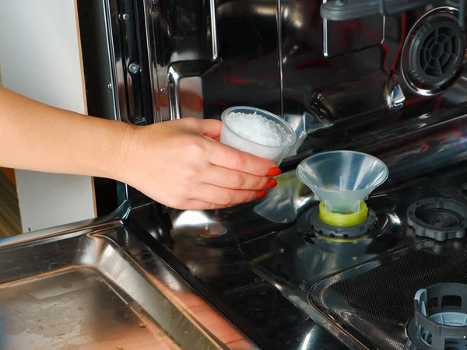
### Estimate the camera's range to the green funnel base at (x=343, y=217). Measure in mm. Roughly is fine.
approximately 1130 mm

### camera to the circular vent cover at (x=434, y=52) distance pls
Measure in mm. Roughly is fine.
approximately 1236 mm

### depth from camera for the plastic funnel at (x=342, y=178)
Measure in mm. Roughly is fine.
approximately 1169 mm

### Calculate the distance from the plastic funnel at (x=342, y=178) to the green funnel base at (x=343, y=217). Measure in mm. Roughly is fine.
approximately 56 mm

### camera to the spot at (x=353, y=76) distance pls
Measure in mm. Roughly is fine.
approximately 1197 mm

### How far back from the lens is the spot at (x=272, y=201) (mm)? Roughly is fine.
approximately 1180 mm

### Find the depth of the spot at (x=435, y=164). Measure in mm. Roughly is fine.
approximately 1255 mm

